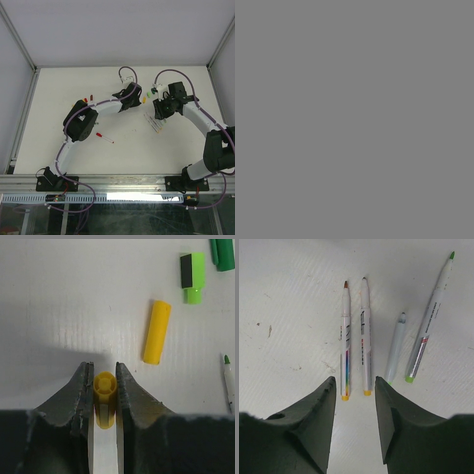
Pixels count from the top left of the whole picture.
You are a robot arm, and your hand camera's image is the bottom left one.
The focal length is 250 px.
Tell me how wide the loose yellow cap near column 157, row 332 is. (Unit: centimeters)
approximately 1.1 cm

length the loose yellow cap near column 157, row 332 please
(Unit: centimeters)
approximately 4.1 cm

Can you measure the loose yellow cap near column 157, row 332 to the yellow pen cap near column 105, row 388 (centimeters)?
approximately 6.3 cm

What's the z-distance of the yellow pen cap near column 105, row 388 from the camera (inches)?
approximately 4.4 in

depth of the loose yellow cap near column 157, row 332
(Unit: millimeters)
approximately 159 mm

